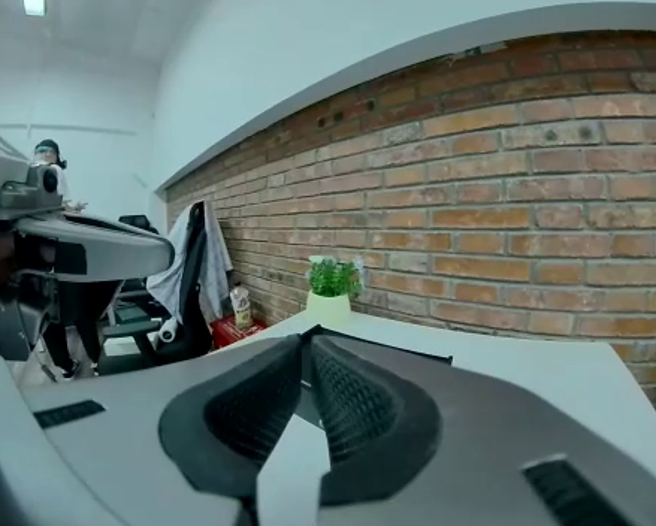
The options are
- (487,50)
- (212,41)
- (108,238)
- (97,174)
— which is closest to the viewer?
(108,238)

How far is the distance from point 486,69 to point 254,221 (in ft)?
3.469

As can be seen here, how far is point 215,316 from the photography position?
1151mm

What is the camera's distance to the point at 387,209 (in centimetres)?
62.9

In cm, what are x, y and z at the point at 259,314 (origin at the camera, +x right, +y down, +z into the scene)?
(-35.4, 27.7, 115.5)

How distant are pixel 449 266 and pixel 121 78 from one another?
11.736 ft

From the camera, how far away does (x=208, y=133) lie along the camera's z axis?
0.981 m

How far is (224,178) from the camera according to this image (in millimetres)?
1195

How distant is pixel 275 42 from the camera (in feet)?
1.905

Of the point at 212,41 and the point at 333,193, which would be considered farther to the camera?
the point at 212,41

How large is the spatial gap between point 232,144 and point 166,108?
144.8 centimetres

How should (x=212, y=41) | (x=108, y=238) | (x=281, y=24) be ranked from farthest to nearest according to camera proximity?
(x=212, y=41)
(x=281, y=24)
(x=108, y=238)

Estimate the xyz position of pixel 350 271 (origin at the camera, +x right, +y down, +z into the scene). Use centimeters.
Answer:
(6.2, 2.3, 62.7)

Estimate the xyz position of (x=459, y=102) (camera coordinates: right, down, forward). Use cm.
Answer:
(34.7, -38.8, 44.3)

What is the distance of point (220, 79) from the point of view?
2.778 ft

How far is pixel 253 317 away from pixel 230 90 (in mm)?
1164

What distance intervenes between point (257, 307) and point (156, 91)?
2.964 m

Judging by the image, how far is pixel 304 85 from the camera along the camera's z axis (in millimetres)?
553

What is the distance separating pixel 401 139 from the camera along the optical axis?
560 millimetres

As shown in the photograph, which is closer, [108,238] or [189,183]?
[108,238]

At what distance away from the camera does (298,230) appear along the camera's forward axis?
0.871 m

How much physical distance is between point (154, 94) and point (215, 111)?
7.189 feet

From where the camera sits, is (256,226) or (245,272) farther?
(245,272)
